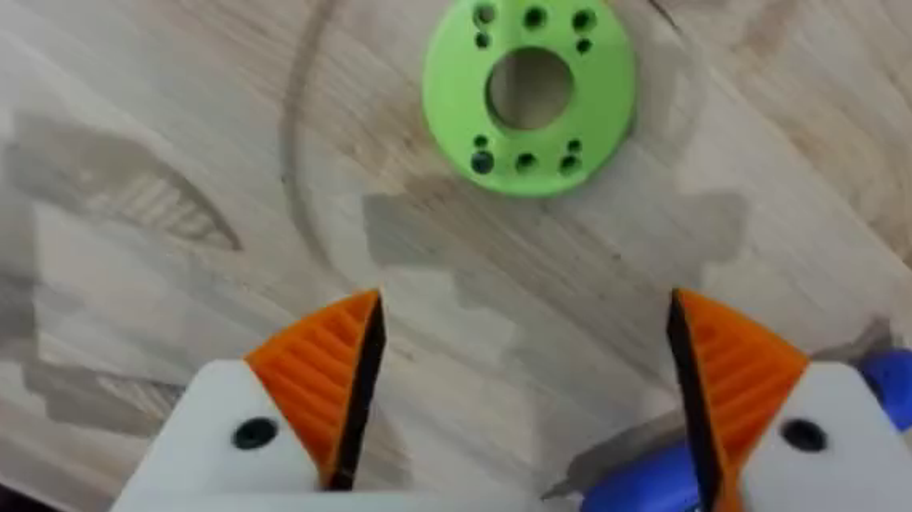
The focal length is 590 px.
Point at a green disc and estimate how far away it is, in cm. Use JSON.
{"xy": [525, 162], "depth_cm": 25.7}
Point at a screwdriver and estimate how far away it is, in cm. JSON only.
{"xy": [642, 504], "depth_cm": 32.6}
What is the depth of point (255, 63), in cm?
24.9
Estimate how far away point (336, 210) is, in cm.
28.1
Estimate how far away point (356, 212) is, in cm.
28.2
